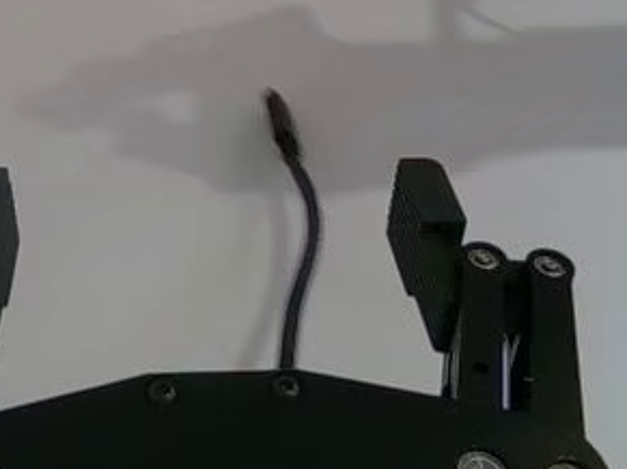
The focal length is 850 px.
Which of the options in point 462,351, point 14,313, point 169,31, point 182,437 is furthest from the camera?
point 169,31

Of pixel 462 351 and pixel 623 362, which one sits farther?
pixel 623 362

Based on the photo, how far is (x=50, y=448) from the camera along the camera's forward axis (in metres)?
0.104

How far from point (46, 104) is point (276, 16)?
10.3 cm

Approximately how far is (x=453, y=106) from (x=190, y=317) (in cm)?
12.2

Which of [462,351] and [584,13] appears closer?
[462,351]

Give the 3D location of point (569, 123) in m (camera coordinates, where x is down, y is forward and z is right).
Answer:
(-0.038, 0.298, 0.085)

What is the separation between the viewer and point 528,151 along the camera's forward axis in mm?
292

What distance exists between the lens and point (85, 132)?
319 mm

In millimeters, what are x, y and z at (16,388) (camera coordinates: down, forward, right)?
(47, 251, -89)

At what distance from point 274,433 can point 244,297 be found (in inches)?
6.13

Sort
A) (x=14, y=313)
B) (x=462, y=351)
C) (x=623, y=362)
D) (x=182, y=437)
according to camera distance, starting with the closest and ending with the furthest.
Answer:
(x=182, y=437) < (x=462, y=351) < (x=623, y=362) < (x=14, y=313)

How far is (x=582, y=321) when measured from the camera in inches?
9.87

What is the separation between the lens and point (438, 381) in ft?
0.796

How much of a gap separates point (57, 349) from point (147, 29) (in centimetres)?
15.9

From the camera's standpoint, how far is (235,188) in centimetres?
29.3

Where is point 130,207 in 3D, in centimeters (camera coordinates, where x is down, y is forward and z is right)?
(-0.9, 29.1, -6.4)

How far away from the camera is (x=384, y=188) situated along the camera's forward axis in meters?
0.287

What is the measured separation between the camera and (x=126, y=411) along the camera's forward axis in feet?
0.361

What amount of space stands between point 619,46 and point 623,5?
24mm

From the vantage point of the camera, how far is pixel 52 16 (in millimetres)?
370

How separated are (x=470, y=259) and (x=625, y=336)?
111 mm
